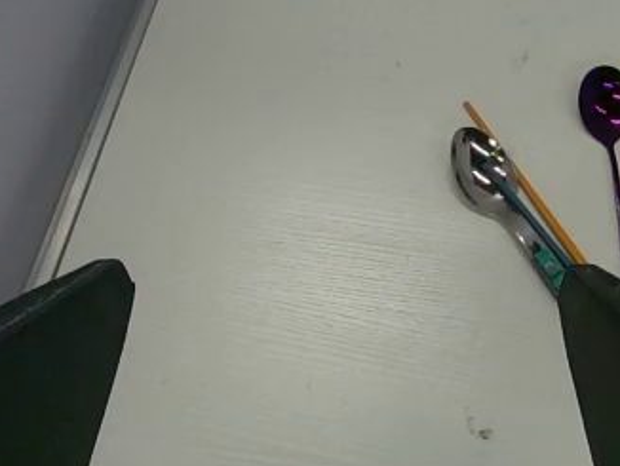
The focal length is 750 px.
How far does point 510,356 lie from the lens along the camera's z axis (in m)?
0.456

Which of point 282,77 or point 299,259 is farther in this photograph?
point 282,77

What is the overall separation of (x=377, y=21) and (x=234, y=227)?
0.194 m

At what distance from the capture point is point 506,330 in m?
0.462

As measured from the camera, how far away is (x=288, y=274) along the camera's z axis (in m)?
0.487

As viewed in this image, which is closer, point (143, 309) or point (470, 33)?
point (143, 309)

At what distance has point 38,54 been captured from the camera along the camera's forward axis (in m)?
0.500

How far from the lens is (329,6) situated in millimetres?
566

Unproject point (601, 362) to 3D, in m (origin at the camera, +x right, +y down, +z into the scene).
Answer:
(0.049, 0.022, 0.123)

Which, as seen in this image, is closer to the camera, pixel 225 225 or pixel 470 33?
pixel 225 225

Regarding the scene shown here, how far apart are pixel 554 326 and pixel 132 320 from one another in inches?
10.48

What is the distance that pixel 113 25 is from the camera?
590 millimetres

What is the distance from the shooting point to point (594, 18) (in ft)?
1.790

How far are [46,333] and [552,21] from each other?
51.6 cm

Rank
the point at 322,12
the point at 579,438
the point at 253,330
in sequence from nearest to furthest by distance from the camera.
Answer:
the point at 579,438 < the point at 253,330 < the point at 322,12

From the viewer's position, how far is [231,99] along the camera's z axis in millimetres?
540

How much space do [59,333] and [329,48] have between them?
0.459 meters

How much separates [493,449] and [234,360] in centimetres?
16.5

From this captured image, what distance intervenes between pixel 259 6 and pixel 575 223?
11.30 inches

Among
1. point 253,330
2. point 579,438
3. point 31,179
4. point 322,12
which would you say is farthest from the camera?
point 322,12

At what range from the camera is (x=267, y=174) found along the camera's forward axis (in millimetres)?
515

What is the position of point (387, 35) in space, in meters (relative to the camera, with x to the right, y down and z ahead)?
(0.059, -0.150, 0.552)

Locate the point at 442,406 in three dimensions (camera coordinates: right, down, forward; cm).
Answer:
(8.0, 10.4, 44.8)
